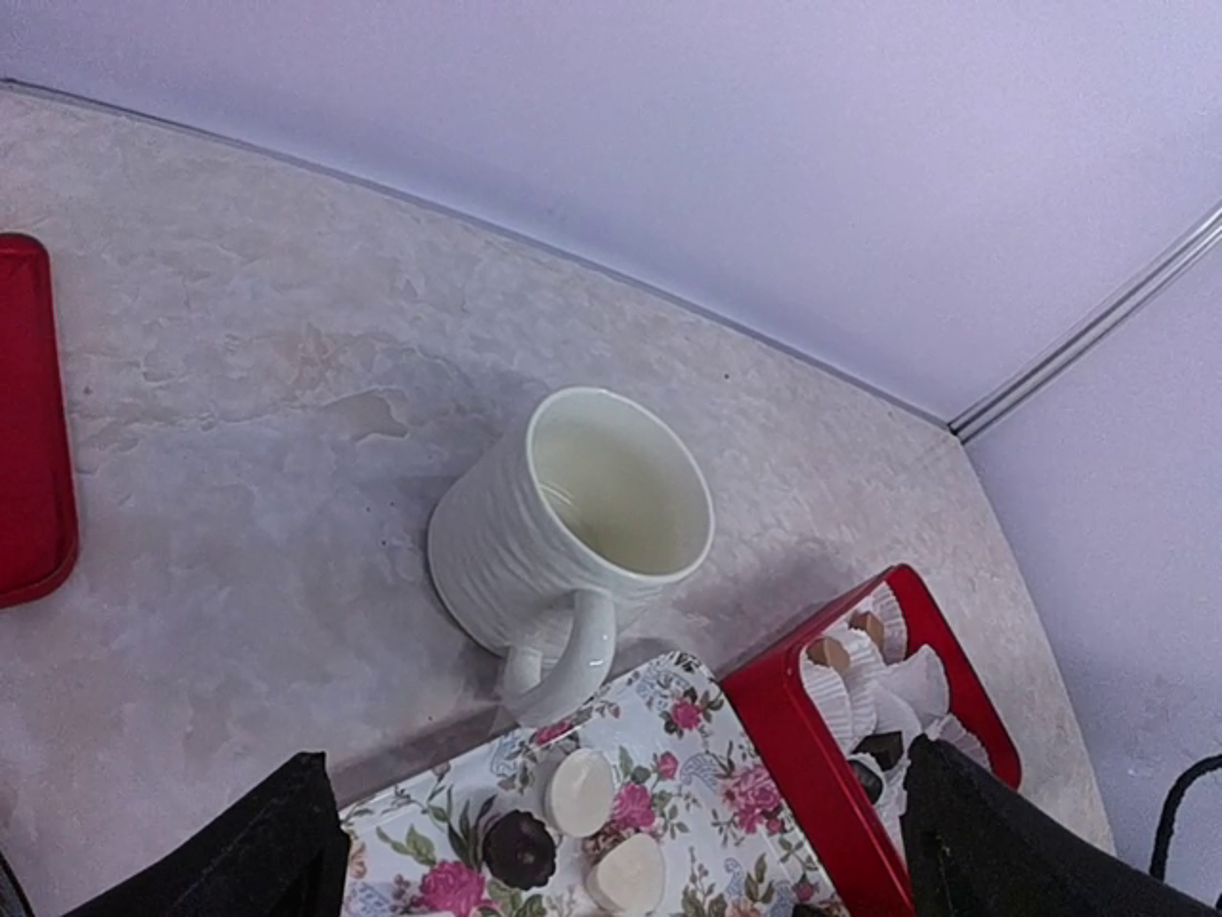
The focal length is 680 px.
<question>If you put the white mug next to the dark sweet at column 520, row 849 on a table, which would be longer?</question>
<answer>The white mug.</answer>
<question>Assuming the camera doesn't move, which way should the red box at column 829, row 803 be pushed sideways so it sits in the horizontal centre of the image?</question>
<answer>Left.</answer>
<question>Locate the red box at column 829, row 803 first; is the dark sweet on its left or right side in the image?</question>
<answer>Left.</answer>
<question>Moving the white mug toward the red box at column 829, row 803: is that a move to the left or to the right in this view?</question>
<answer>Right.</answer>
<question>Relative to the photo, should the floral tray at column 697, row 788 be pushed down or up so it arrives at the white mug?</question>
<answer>Up.</answer>
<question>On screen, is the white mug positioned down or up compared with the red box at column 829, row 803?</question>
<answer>Up.</answer>
